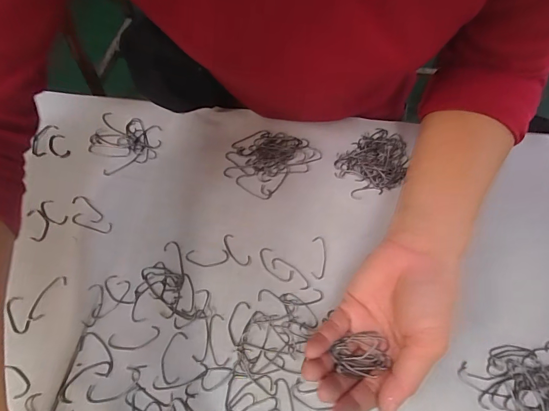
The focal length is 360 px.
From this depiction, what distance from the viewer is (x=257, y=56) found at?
257 mm

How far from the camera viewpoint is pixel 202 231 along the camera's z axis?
13.64 inches

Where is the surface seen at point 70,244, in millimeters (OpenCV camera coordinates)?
(-188, 36, 335)

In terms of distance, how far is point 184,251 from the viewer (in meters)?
0.333

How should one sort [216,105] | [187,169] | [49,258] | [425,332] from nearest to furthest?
[425,332]
[49,258]
[187,169]
[216,105]

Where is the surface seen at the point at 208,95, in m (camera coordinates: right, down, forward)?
(-0.079, -0.131, 0.431)

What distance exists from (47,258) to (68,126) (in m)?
0.166

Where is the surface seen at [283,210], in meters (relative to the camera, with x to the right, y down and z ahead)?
(0.009, 0.005, 0.361)

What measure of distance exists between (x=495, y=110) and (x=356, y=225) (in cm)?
15.0

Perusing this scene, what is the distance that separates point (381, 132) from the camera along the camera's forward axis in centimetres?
41.2

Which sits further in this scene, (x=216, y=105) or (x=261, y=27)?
(x=216, y=105)

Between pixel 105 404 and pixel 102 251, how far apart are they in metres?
0.126

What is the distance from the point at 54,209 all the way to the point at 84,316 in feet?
0.396

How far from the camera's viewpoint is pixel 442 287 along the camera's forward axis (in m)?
0.236

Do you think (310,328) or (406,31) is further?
(310,328)

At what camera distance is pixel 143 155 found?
1.294 ft

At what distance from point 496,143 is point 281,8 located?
202 mm

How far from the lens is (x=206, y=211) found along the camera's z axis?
0.358 m

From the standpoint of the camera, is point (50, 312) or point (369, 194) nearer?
point (50, 312)

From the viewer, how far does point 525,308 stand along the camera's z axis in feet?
1.022

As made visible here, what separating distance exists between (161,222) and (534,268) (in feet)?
1.135

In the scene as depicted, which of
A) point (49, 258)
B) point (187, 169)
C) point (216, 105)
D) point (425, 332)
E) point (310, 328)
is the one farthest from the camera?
point (216, 105)

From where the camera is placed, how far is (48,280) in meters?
0.314
